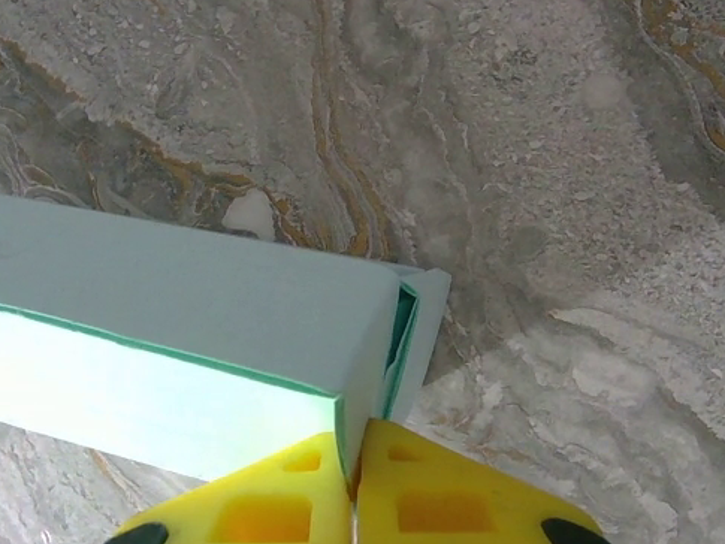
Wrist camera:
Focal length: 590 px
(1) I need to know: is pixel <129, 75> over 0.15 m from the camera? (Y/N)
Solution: Y
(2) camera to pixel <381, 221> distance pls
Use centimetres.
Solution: 20.4 cm
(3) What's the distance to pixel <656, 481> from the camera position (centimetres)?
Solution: 18.7 cm
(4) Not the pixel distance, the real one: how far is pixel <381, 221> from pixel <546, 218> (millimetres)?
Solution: 55 mm
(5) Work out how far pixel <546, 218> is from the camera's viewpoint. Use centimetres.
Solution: 19.3 cm
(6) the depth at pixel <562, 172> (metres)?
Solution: 0.191 m
